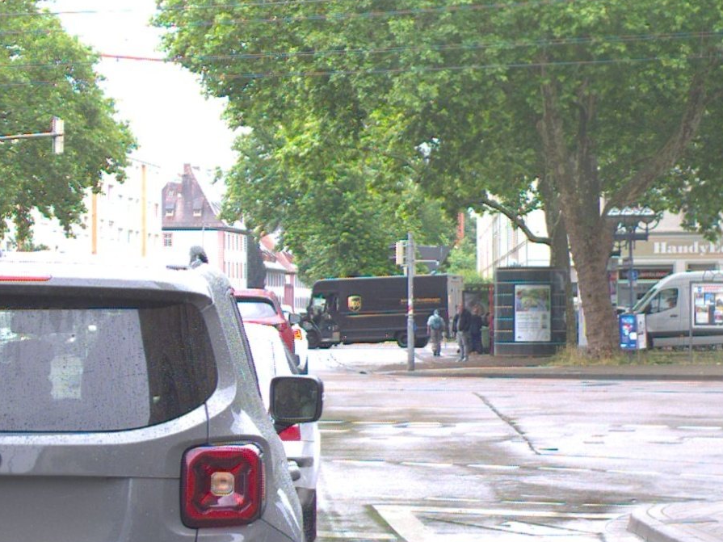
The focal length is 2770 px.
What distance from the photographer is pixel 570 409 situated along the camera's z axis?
122 feet

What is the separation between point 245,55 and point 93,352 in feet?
198

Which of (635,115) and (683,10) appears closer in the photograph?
(683,10)

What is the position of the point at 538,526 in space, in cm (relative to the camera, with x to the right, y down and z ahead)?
(128, 183, 1998)

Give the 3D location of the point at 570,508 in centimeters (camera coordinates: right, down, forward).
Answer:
(166, 188, 2200)

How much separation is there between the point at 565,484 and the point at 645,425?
8.61m

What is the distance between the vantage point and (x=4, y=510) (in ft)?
22.9

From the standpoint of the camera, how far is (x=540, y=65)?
74.9 m

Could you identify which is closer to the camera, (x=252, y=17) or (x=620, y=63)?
(x=252, y=17)

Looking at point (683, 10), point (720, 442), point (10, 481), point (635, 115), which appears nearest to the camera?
point (10, 481)

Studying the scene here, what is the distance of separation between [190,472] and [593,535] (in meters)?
12.4

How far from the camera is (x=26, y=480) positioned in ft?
22.8

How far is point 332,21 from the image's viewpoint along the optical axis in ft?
218

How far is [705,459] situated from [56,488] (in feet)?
70.3

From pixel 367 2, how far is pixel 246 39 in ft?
12.6

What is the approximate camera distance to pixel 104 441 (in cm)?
689

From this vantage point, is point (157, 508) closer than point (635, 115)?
Yes

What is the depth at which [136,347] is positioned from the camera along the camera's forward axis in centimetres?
708

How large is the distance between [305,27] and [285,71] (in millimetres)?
3592

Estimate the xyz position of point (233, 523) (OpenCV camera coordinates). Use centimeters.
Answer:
(-33, 65, 716)

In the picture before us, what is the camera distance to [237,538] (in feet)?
23.6

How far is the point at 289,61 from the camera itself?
70.6m

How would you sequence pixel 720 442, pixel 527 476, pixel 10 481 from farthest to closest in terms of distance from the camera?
pixel 720 442, pixel 527 476, pixel 10 481
